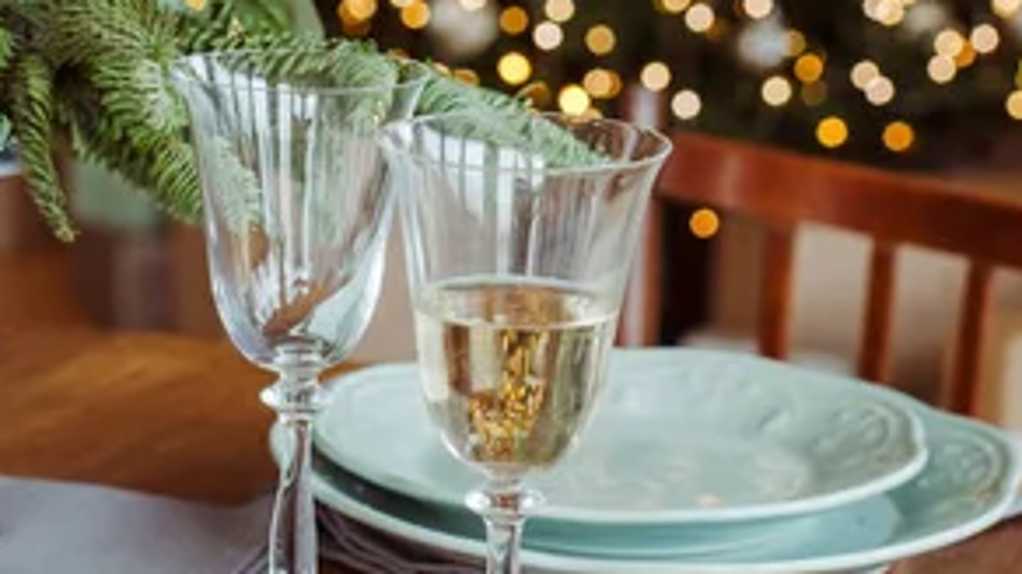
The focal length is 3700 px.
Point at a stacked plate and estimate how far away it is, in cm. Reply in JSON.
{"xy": [687, 484], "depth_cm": 142.0}
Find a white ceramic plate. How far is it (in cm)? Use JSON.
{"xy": [792, 554], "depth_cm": 133.6}
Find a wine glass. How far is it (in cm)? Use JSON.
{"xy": [519, 376], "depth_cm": 113.7}
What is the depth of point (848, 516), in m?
1.390
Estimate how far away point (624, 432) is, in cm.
148.9
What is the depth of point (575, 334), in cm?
114.2
